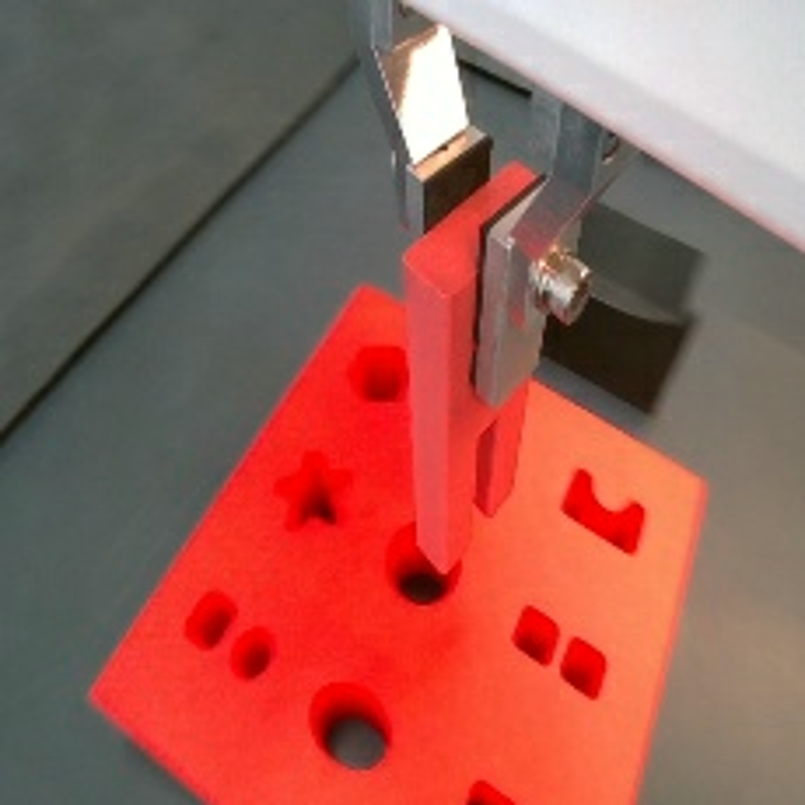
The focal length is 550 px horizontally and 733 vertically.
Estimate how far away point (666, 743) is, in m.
0.293
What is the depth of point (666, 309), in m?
0.422
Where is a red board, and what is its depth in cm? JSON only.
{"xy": [519, 687], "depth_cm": 25.4}
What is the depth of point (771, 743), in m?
0.296
